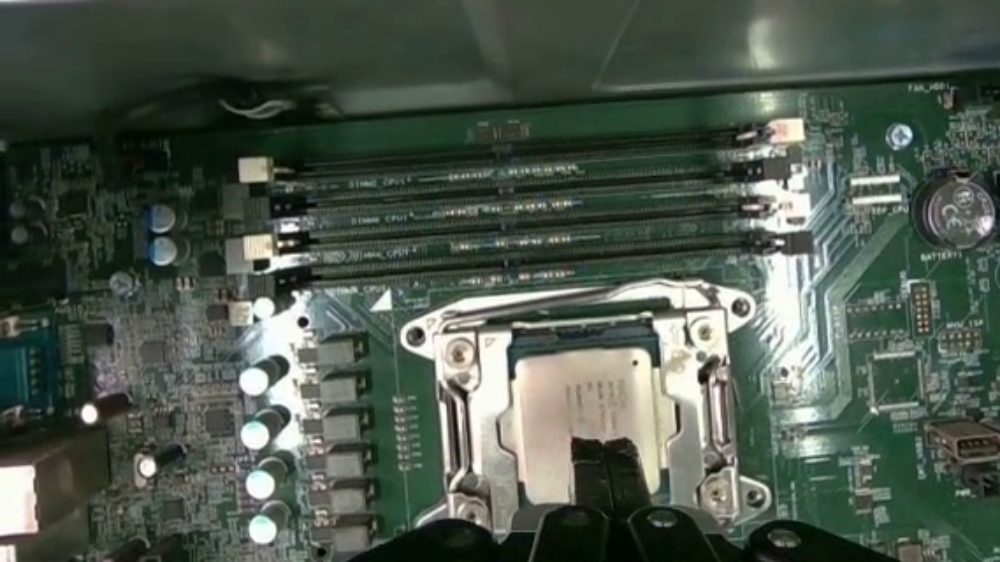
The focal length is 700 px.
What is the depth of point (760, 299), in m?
0.204
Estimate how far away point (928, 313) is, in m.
0.206
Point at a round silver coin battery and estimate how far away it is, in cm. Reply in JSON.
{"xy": [960, 208], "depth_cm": 20.0}
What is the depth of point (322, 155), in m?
0.199
